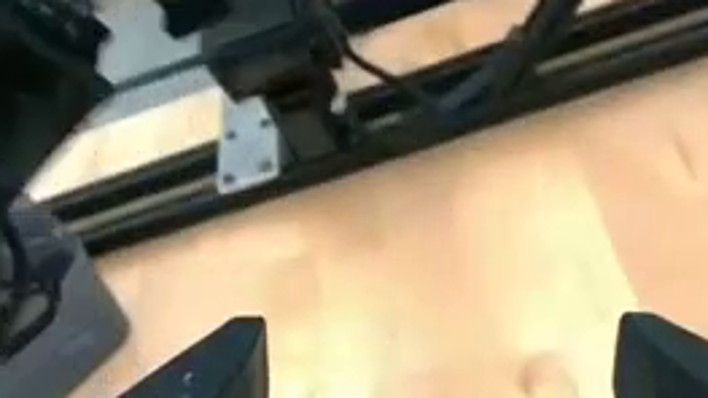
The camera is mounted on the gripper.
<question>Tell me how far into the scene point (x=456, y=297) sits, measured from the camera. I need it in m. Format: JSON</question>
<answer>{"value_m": 0.539}</answer>
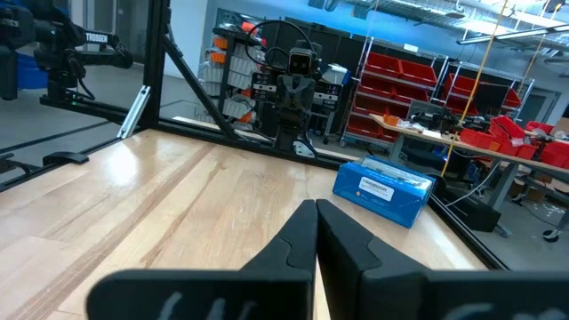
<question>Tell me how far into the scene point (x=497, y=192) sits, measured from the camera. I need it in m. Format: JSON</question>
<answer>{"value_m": 2.751}</answer>
